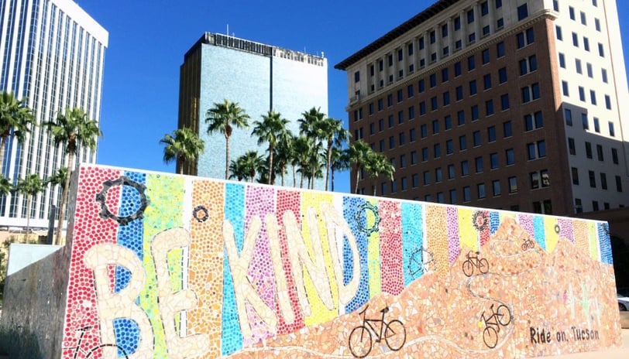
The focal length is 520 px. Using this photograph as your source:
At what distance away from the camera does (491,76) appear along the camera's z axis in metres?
62.3

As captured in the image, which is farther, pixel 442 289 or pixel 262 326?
pixel 442 289

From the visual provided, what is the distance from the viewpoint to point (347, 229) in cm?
1361

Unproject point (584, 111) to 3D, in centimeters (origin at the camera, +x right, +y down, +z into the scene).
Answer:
(2975, -755, 5734)

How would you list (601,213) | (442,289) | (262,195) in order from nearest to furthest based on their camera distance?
(262,195) < (442,289) < (601,213)

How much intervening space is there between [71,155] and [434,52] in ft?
163

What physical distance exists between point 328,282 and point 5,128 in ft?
104

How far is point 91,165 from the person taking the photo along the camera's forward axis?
10320 millimetres

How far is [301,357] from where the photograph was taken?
476 inches

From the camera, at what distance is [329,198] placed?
13.5 m

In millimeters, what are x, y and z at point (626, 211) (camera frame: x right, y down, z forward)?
(28048, 2892, 46812)

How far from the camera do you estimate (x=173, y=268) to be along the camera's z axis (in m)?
10.9

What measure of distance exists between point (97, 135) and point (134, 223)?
3310 centimetres

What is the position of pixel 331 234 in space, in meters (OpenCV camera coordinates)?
(0.43, 1.41, 13.29)

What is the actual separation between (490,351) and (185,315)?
9.49 metres

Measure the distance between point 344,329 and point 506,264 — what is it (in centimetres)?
666

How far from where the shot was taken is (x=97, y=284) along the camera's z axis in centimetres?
1006

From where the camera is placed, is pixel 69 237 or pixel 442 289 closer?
pixel 69 237

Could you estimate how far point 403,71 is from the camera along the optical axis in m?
75.4

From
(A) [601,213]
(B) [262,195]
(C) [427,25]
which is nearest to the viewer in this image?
(B) [262,195]

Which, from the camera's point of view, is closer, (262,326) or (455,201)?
(262,326)

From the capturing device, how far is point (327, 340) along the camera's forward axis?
12.5 m

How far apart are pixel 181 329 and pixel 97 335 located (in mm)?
1616
